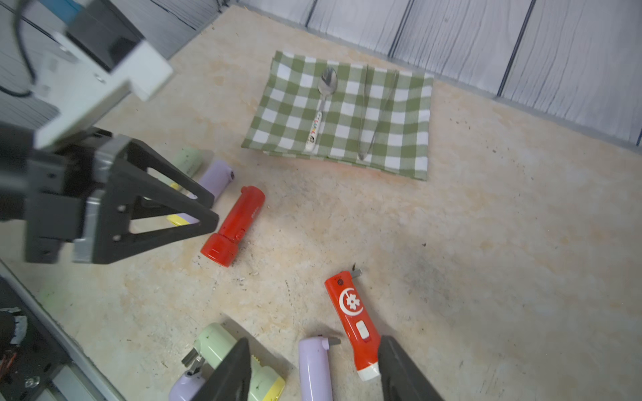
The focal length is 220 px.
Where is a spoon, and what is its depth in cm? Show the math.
Pixel: (328, 77)
Edges: (315, 144), (331, 67)
Span in the image = √((331 − 315)² + (144 − 67)²) = 79 px
Actual span ≈ 15.3 cm
Distance from the camera = focal length × actual span / span in the image = 220 × 15.3 / 79 = 42.6 cm
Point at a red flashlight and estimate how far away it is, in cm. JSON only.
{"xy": [219, 248], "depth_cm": 31.2}
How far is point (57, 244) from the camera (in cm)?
13.3
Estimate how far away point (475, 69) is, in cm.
42.4
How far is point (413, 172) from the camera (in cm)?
35.5
